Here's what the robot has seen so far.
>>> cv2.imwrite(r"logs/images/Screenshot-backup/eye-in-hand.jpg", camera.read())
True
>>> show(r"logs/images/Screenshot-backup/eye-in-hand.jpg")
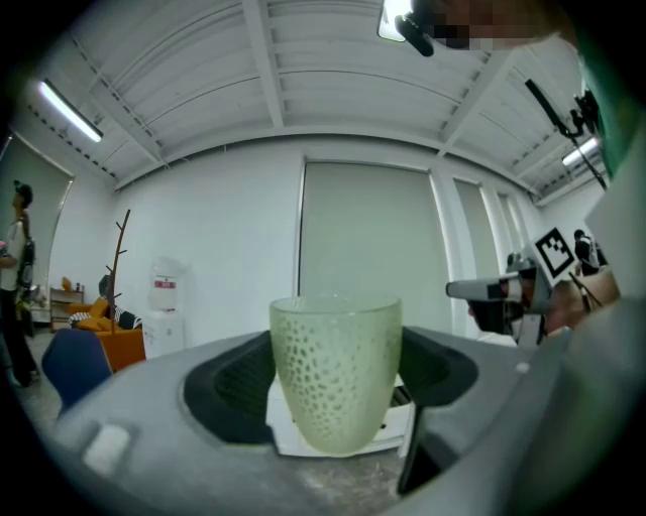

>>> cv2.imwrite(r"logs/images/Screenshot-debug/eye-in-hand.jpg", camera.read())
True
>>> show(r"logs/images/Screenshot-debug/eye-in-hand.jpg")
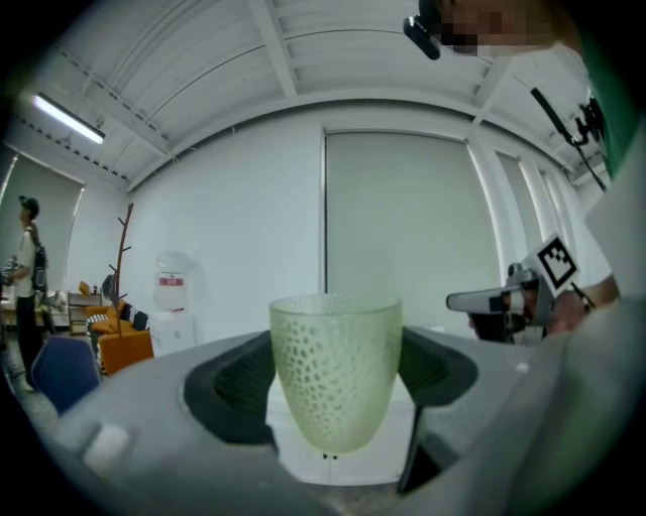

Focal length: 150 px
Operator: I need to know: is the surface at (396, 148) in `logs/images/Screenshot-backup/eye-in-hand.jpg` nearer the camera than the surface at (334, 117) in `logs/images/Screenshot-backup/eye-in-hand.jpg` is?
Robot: no
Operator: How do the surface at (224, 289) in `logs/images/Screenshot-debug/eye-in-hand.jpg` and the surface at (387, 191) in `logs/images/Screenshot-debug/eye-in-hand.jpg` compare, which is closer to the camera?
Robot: surface at (224, 289) in `logs/images/Screenshot-debug/eye-in-hand.jpg`
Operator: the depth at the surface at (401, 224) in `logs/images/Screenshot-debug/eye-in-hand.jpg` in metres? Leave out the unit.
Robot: 1.3
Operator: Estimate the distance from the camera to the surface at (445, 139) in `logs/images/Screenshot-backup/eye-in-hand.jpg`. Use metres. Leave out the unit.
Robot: 1.5
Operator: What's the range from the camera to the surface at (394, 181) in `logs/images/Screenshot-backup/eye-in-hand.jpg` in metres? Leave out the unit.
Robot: 2.0
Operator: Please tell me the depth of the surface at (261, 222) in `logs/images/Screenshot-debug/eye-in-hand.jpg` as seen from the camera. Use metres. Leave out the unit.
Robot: 1.2
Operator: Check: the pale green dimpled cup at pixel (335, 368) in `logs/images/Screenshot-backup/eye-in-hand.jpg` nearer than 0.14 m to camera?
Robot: yes
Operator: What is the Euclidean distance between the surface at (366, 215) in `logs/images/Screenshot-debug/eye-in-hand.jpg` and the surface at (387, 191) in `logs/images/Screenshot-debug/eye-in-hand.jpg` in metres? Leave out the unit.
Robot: 0.4
